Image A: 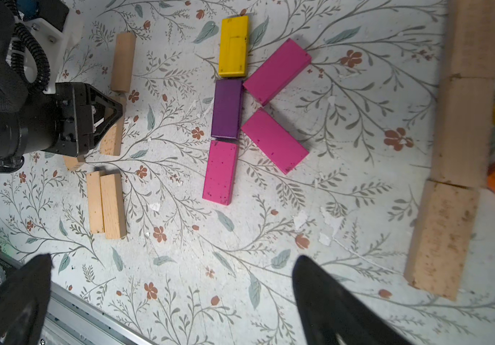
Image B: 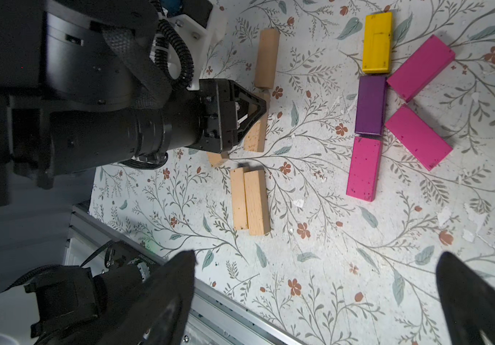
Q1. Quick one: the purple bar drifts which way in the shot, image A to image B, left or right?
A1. right

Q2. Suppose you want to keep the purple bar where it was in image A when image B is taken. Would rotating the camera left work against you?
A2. yes

